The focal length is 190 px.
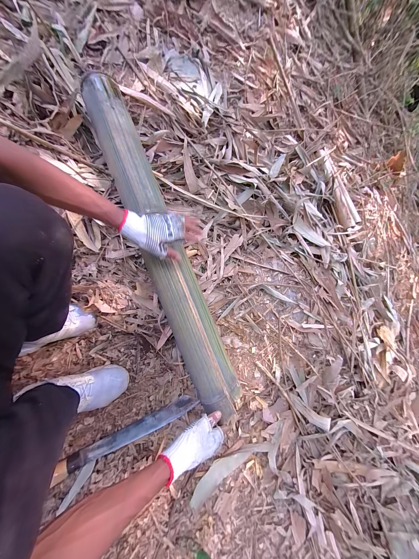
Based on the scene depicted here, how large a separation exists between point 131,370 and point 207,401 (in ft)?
0.753

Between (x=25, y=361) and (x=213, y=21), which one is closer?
(x=25, y=361)

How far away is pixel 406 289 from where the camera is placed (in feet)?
3.503

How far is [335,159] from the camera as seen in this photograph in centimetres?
98.1

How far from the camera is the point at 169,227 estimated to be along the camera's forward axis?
0.436 m

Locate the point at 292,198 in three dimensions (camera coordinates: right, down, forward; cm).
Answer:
(31.4, -30.8, 71.2)

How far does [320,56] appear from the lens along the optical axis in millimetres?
1095

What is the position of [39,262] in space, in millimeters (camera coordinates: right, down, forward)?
(-194, -19, 215)

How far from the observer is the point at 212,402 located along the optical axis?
1.538 feet

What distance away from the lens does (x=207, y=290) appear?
0.600 metres

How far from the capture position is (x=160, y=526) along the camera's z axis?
1.465 feet

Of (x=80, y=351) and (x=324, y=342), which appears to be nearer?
(x=80, y=351)

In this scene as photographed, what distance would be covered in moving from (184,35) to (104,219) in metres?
1.024

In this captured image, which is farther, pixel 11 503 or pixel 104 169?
pixel 104 169

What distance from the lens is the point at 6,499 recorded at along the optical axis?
0.146m

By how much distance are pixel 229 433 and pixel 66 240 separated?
64.1cm

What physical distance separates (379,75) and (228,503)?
2662 mm

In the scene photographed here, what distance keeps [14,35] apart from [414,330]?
6.908 feet

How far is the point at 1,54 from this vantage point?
1.652 feet

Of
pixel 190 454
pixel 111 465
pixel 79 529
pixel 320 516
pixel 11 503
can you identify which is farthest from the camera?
pixel 320 516

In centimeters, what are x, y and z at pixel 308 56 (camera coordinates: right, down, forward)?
(52.9, -119.7, 101.2)

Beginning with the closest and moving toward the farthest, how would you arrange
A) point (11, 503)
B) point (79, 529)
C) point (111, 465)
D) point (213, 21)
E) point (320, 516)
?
point (11, 503), point (79, 529), point (111, 465), point (320, 516), point (213, 21)

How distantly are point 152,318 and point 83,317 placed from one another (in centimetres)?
18.5
